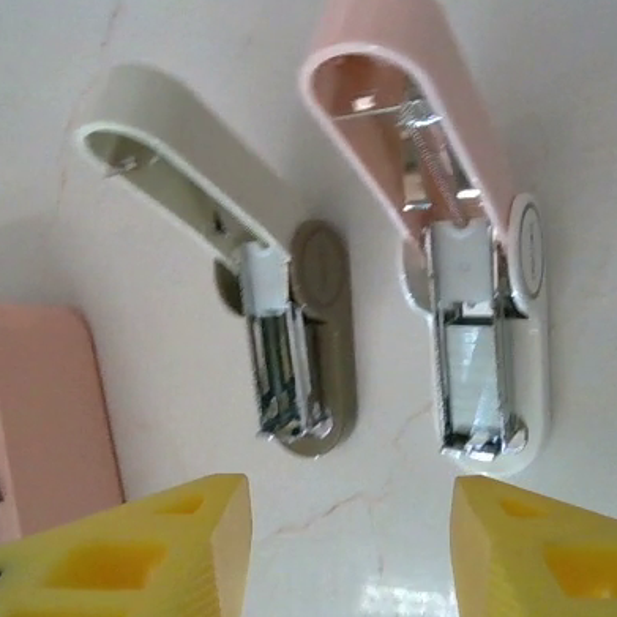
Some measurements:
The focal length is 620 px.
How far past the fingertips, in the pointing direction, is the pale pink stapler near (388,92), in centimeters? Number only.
3.5
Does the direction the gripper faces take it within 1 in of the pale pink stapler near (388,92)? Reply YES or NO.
NO
